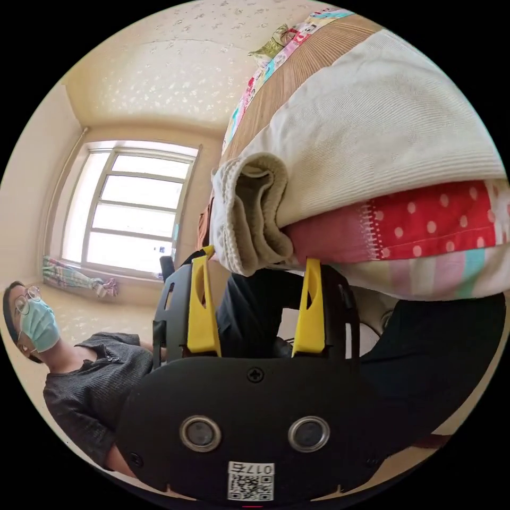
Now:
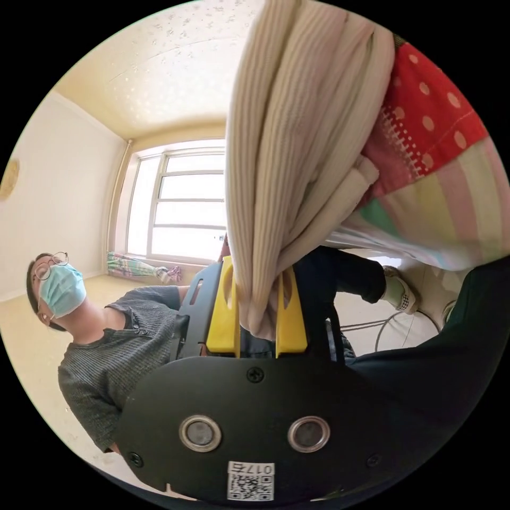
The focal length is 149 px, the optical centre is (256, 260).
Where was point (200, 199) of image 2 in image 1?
[142, 205]
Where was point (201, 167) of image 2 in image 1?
[149, 170]
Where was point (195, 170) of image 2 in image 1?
[142, 173]
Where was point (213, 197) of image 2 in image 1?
[155, 204]
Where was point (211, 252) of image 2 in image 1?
[149, 264]
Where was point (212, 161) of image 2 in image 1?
[161, 165]
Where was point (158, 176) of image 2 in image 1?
[103, 174]
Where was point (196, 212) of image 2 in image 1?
[137, 218]
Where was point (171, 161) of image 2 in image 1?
[119, 159]
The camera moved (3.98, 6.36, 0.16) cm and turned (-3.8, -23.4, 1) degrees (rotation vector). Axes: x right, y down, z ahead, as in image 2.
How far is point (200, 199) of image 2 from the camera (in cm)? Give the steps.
In image 1: (142, 205)
Lens distortion: too large to triangulate
Estimated depth ≈ 230.2 cm
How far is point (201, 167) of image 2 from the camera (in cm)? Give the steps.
In image 1: (149, 170)
Lens distortion: too large to triangulate
Estimated depth ≈ 226.2 cm
